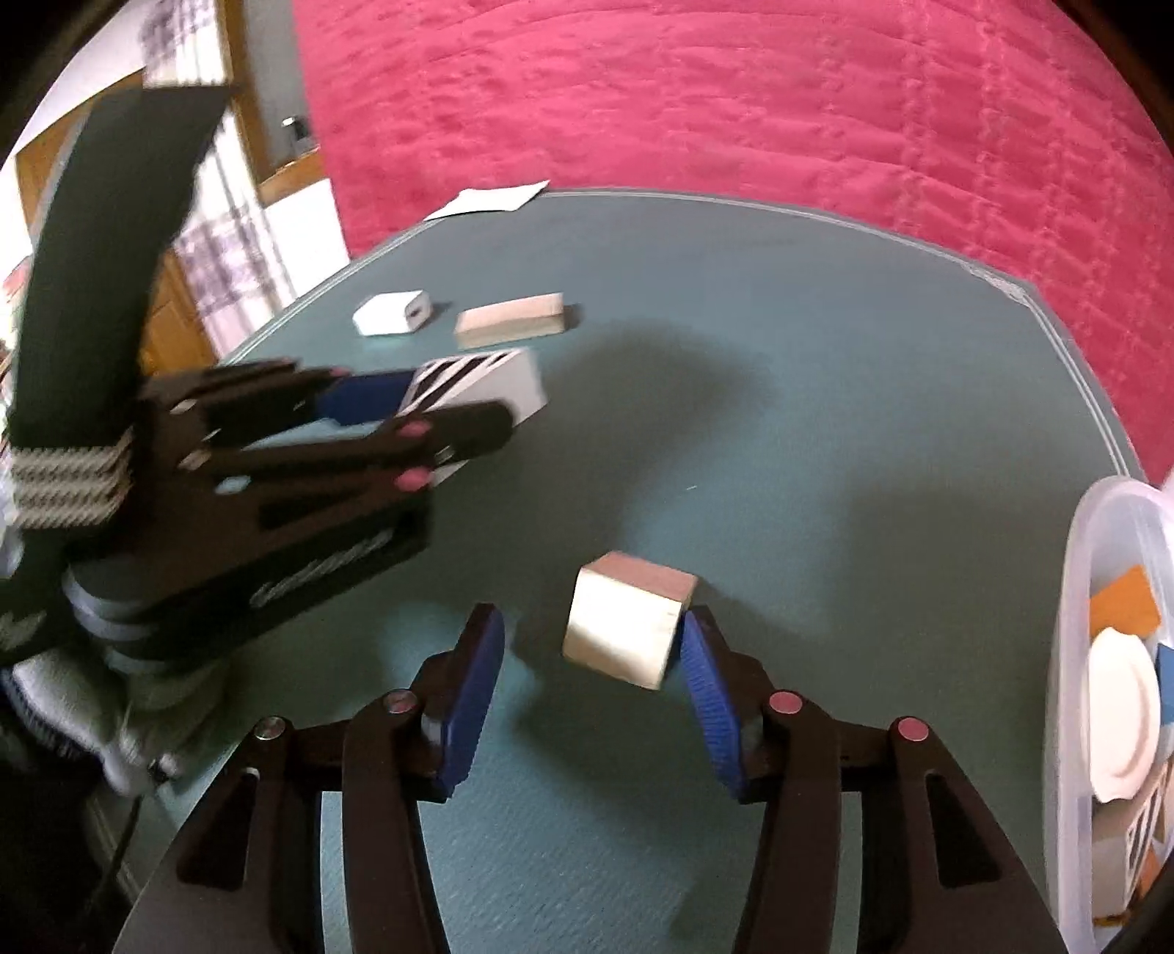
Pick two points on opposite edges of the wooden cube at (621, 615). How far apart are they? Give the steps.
Physical size ≈ 2.9 cm
Edge pixels: (573, 599), (675, 633)
Size in pixels = √((675 - 573)² + (633 - 599)²) = 108 px
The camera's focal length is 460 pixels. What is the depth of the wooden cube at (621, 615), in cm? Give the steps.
Depth = focal length · physical size / size in pixels = 460 · 2.9 / 108 = 12.4 cm
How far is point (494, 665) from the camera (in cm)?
10.6
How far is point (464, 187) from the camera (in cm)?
58.6
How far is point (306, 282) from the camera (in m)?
1.482
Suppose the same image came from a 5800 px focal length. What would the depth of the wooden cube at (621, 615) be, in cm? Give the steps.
Depth = focal length · physical size / size in pixels = 5800 · 2.9 / 108 = 155.7 cm
